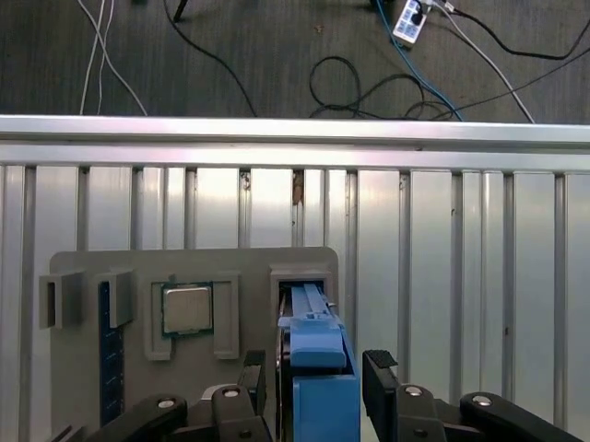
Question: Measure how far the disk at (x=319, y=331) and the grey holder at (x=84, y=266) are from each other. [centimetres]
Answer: Around 20.3 cm, point to point.

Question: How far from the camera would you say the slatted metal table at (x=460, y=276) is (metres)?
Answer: The camera is 0.275 m from the slatted metal table at (x=460, y=276).

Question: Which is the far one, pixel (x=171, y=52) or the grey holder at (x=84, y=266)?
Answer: The farther one is pixel (x=171, y=52).

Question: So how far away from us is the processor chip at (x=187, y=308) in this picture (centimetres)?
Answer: Close to 25.1 cm.

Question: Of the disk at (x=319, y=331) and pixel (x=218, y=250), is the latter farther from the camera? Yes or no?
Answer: Yes.

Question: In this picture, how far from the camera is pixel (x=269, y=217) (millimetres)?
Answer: Maybe 271 mm.

